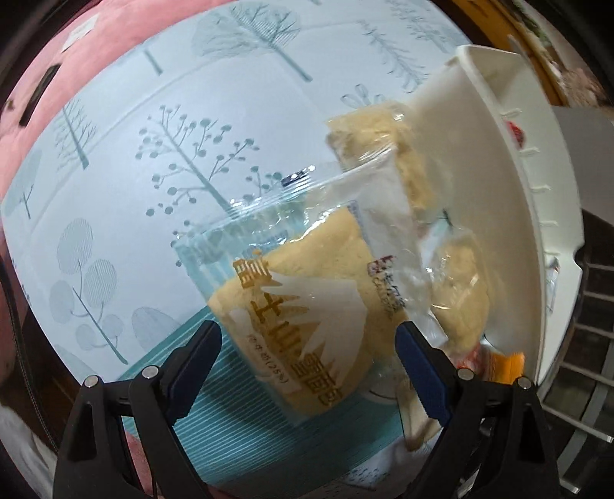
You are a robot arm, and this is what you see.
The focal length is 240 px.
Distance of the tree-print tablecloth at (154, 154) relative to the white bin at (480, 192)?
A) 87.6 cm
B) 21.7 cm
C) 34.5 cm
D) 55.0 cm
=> B) 21.7 cm
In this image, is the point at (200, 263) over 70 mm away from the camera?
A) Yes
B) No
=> A) Yes
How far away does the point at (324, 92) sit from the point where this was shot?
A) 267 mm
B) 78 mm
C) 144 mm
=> C) 144 mm
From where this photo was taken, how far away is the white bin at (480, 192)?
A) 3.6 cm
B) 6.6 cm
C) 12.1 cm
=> C) 12.1 cm
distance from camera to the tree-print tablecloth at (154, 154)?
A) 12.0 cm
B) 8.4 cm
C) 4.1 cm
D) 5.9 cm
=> A) 12.0 cm
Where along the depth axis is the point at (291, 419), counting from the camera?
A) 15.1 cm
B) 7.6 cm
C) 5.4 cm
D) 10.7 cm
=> A) 15.1 cm
